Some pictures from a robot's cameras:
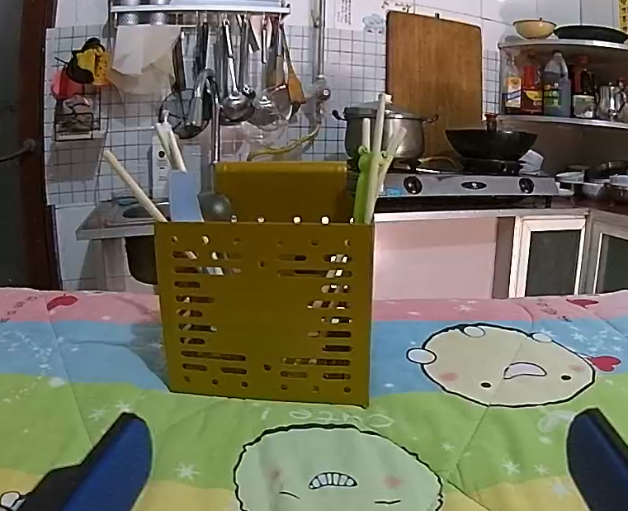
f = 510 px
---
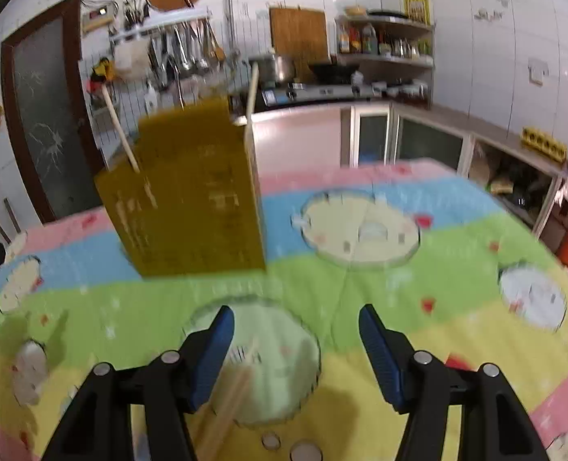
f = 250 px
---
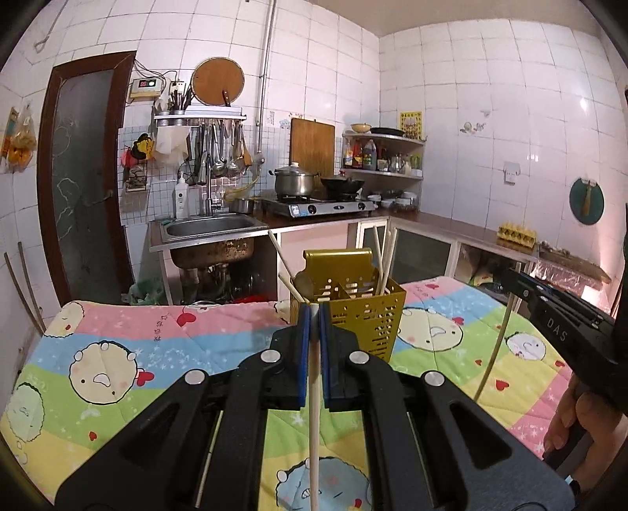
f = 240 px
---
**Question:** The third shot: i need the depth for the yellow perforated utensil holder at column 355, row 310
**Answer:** about 0.3 meters

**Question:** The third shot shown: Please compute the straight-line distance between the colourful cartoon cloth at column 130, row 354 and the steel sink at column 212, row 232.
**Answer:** about 0.8 meters

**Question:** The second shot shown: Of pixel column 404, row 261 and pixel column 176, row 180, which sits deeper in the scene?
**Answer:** pixel column 404, row 261

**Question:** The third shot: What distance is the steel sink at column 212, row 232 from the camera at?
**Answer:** about 1.0 meters

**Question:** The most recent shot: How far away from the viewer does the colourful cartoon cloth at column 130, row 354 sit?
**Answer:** about 0.3 meters

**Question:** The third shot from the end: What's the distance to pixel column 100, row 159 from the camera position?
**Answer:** about 1.6 meters

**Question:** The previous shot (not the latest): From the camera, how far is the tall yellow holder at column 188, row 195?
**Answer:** about 0.2 meters

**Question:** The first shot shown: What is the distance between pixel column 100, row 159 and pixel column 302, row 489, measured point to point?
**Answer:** about 1.6 meters

